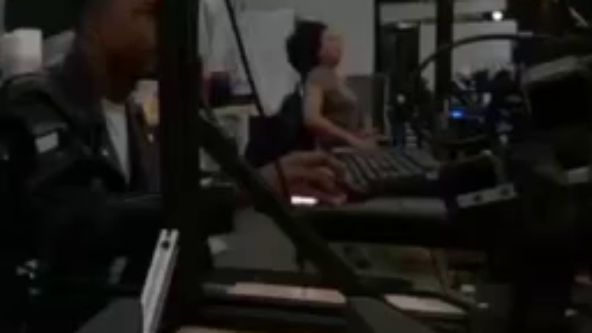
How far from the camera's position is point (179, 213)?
0.82 m

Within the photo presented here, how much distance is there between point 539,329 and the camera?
740mm

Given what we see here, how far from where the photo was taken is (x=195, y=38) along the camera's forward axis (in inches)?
32.09

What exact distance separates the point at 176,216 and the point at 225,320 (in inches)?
5.02

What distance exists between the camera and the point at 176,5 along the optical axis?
2.625 ft

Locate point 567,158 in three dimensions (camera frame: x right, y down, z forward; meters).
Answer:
(0.196, -0.005, 0.598)

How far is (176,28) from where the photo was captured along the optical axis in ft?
2.63

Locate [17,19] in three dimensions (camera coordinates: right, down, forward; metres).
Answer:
(-0.767, -0.406, 2.001)

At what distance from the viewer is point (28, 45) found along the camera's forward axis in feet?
5.68

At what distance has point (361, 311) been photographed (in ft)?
0.34

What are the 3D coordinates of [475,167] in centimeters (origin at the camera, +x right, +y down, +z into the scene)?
(13.5, 0.2, 61.8)

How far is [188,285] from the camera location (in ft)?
2.74

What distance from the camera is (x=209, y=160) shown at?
883mm
